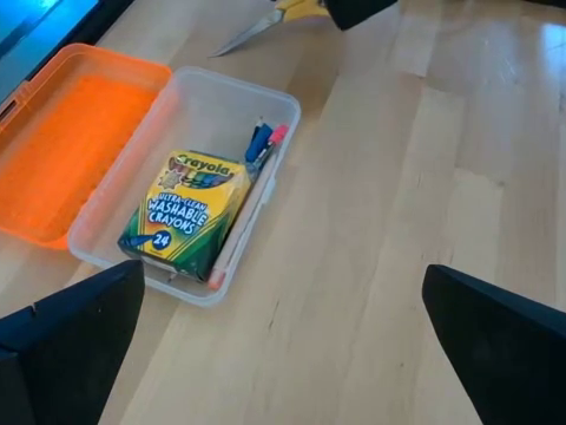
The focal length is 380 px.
How wide do my fingers need to spread to hold the green-yellow crayon box at (189, 206)? (in m) Round it. Just the number.
0.08

Let me check the distance from the red-tipped pencil at (236, 241) to the green-yellow crayon box at (189, 206). (in m) Round it. Just the number.
0.05

